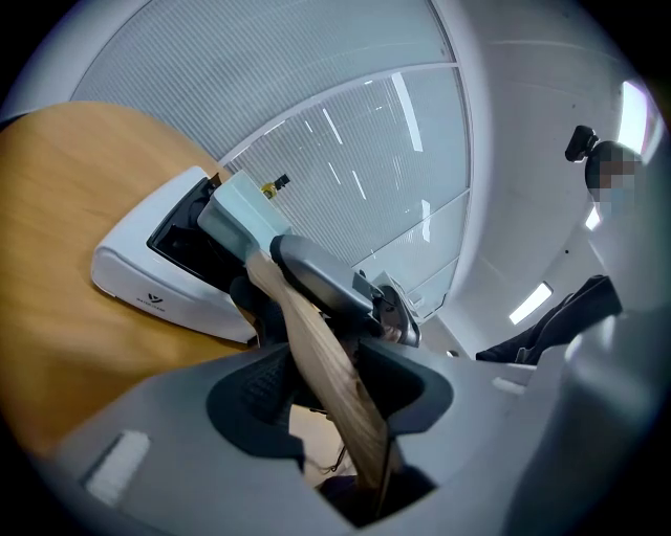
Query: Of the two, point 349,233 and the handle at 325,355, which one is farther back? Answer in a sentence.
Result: That's point 349,233.
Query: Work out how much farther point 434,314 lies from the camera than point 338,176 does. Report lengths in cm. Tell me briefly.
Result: Estimated 232.3 centimetres.
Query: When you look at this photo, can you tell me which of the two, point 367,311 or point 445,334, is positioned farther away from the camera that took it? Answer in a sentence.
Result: The farther one is point 445,334.
